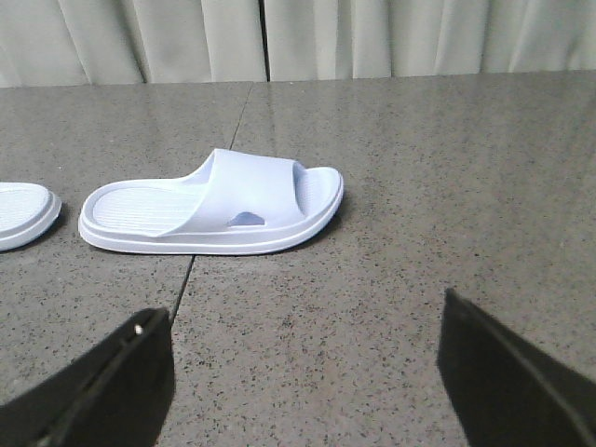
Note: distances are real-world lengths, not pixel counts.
[request] Report the point-to-point distance between pixel [195, 305] and pixel [231, 372].
[reply] 6.8 cm
[request] At what distance from the camera does pixel [41, 180] appear?
[reply] 51.0 cm
[request] Is it the case that pixel [195, 305] lies farther from the camera than pixel [186, 93]? Yes or no?
[reply] no
